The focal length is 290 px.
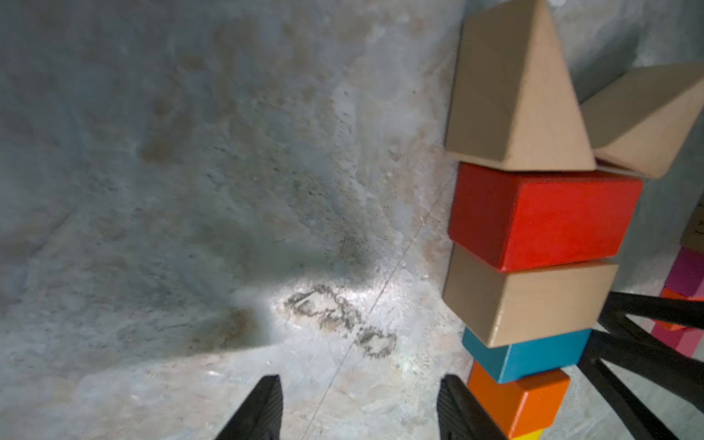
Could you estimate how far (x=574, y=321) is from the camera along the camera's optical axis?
0.115m

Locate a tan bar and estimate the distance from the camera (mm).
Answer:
[526,300], 102 mm

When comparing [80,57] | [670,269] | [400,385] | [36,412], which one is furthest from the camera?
[670,269]

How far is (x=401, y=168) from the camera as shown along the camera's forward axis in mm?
102

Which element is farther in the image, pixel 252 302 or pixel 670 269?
pixel 670 269

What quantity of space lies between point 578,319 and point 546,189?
0.063 m

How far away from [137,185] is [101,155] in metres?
0.010

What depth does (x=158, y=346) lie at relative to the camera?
9.5 centimetres

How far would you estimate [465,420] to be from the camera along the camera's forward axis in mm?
71

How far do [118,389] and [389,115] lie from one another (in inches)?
4.82

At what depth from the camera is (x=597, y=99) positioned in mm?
113

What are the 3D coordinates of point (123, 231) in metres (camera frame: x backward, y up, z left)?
(-0.082, -0.003, 0.064)

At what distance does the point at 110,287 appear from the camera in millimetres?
85

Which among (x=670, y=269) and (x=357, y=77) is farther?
(x=670, y=269)

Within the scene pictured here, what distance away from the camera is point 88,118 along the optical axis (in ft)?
0.236

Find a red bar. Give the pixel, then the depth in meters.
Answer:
[544, 217], 0.092 meters

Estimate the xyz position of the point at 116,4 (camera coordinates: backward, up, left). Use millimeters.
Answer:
(-67, 46, 53)

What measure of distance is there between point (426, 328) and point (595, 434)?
0.233 metres

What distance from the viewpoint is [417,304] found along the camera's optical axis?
4.91 inches
